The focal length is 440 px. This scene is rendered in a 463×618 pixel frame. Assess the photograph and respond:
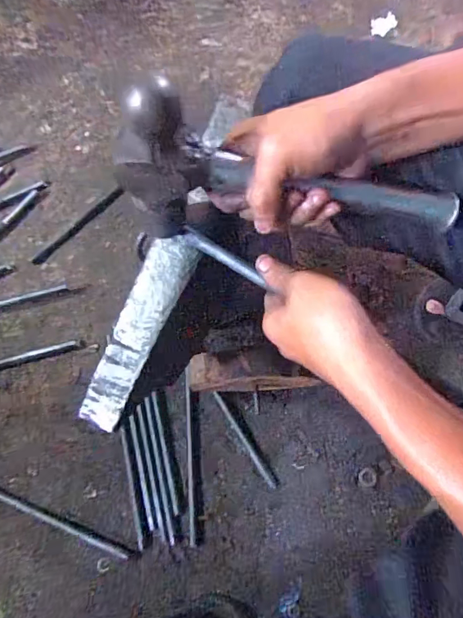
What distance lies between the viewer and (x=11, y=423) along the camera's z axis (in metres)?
0.711

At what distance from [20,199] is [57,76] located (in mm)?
316

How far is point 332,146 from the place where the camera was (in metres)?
0.275

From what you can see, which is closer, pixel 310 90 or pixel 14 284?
pixel 14 284

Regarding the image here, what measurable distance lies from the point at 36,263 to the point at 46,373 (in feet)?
0.664

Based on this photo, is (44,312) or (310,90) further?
(310,90)

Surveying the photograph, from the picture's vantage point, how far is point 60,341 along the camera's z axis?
730mm

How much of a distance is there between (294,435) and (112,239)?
44.5cm

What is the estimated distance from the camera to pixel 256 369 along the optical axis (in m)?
0.528

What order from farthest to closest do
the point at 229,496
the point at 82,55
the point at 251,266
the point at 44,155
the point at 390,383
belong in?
1. the point at 82,55
2. the point at 44,155
3. the point at 229,496
4. the point at 251,266
5. the point at 390,383

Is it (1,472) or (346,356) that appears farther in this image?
(1,472)

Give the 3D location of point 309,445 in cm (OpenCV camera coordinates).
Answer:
(11.9, 19.9, 65.1)

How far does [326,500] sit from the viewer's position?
611mm

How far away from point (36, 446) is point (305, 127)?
2.052 feet

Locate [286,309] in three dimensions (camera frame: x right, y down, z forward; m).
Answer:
(0.041, 0.000, 0.309)

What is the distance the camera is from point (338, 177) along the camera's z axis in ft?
1.003

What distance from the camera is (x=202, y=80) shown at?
874 mm

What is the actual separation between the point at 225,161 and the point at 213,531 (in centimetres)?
51.5

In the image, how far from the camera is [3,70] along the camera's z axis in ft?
3.162

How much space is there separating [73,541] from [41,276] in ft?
1.361

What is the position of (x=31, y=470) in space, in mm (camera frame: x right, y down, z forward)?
(-284, 233, 686)

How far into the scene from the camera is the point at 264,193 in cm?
28.5

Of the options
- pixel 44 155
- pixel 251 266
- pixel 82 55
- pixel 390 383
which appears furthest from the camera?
pixel 82 55
